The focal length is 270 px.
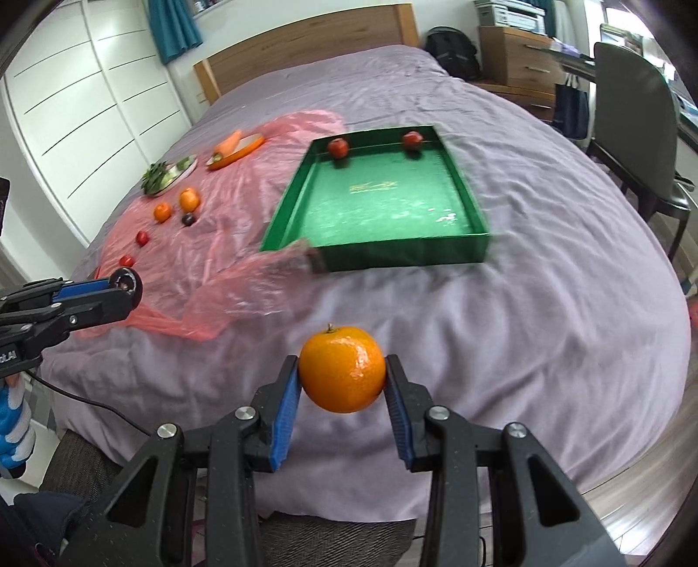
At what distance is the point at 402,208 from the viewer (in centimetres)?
29.7

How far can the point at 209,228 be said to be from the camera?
36.8 cm

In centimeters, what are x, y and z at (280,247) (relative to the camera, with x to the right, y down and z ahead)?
(-6.8, -5.1, 29.6)

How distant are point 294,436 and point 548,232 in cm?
30.0

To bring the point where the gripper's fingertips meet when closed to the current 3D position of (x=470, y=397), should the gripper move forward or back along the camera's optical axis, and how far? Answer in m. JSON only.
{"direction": "forward", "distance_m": 0.029}

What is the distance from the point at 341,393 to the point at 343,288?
0.470 ft

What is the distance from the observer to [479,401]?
15.6 centimetres

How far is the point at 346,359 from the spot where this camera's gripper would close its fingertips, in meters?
0.03

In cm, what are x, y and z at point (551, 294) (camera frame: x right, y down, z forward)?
(17.0, 0.1, 16.9)

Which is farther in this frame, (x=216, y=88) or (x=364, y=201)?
(x=216, y=88)

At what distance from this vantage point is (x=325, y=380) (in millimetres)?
99

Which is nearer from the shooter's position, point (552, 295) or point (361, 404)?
point (361, 404)

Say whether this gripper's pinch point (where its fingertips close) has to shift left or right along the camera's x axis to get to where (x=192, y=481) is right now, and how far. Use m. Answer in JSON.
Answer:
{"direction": "left", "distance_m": 0.048}

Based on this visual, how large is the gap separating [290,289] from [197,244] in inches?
8.97

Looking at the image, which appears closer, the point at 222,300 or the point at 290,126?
the point at 222,300

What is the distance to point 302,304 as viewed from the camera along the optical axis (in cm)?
23.4

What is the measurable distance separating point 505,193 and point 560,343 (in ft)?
0.65

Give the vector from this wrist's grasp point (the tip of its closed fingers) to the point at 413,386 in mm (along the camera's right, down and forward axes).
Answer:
(26, -2, -36)

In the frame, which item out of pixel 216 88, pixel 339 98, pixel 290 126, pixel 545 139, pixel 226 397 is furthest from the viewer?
pixel 216 88

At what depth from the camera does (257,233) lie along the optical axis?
310 millimetres

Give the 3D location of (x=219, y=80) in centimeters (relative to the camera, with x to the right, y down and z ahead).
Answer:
(-88.0, -153.6, 134.0)

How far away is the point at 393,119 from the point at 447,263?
437 millimetres

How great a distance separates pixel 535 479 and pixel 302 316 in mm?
201

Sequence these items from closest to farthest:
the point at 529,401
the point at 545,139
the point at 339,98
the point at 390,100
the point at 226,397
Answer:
the point at 529,401, the point at 226,397, the point at 545,139, the point at 390,100, the point at 339,98

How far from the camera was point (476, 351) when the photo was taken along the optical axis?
0.547 feet

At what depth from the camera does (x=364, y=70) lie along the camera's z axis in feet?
3.26

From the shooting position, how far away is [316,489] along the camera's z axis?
15.5 cm
